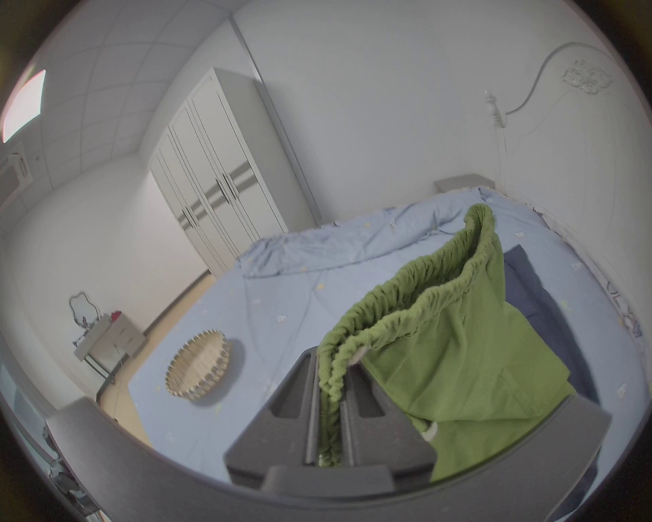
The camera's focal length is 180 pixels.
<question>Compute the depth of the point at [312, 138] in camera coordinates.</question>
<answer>~136.9 cm</answer>
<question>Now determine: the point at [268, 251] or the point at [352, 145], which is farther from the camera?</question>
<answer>the point at [352, 145]</answer>
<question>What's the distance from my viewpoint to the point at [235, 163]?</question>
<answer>~117.9 cm</answer>
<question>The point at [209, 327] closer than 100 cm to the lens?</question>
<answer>yep</answer>
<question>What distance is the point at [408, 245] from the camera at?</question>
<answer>~67.1 cm</answer>
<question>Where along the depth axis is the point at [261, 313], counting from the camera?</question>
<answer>~67.0 cm</answer>
